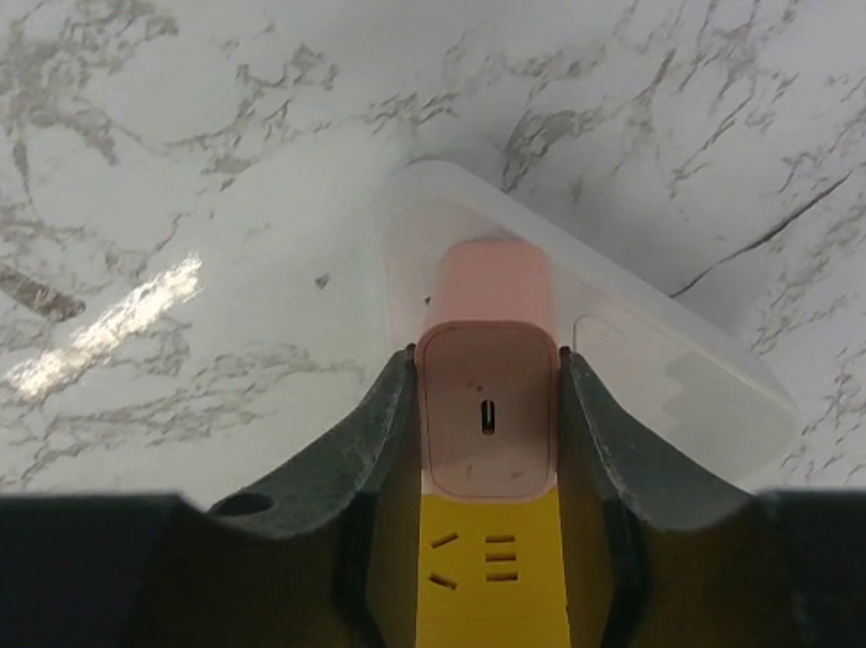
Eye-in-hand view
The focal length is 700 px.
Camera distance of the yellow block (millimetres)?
169 mm
